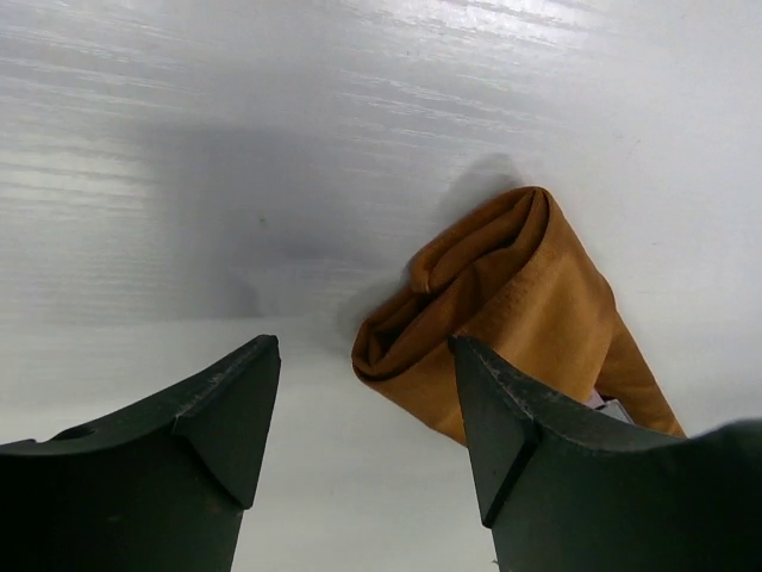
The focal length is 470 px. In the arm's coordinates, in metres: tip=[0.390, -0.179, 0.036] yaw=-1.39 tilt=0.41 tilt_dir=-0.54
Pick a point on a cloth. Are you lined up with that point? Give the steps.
Cloth: pixel (508, 279)
Going straight down, the gripper lands at: (351, 305)
Error right in the image ~ 0.048 m
Error up in the image ~ 0.017 m
Image right, in the arm's axes = (cos(yaw), sin(yaw)) = (cos(-1.39), sin(-1.39)) = (0.180, -0.984)
Image up, in the arm's axes = (-sin(yaw), cos(yaw)) = (0.984, 0.180)
Move = error right * image right + error up * image up = 0.048 * (0.180, -0.984) + 0.017 * (0.984, 0.180) = (0.025, -0.044) m
New position = tip + move = (0.390, -0.179) + (0.025, -0.044) = (0.415, -0.223) m
Length of the move = sqrt(0.025**2 + (-0.044)**2) = 0.051 m
Lined up (within 0.02 m)? 0.051 >= 0.02, so no
